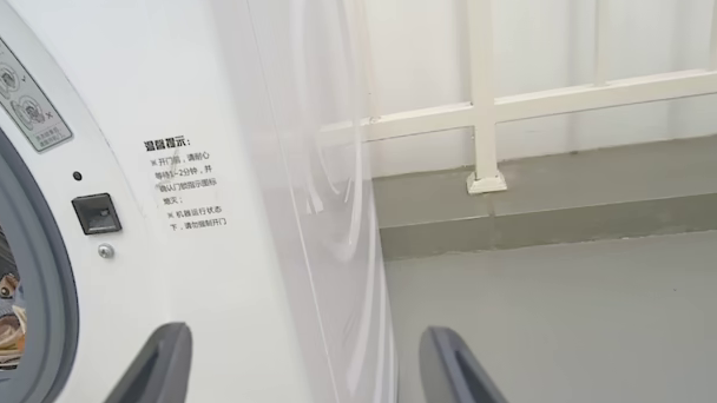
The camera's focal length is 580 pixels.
Seen from the camera, the railing at (x=655, y=86) lies further off than pixel (x=136, y=46) by about 765 millimetres.
Between pixel (x=650, y=167) and pixel (x=61, y=94), the one more in the foreground is pixel (x=61, y=94).
The range offset of pixel (x=449, y=123) beyond pixel (x=87, y=270) is 711 millimetres.
Pixel (x=421, y=118) appears at a camera distance of 1013 millimetres.
In camera coordinates, pixel (x=277, y=53) has a depth of 305 millimetres.
The distance of the railing at (x=655, y=86) from pixel (x=61, y=94) is about 970 millimetres.
Pixel (x=421, y=118) and pixel (x=650, y=167) are 411 millimetres apart.
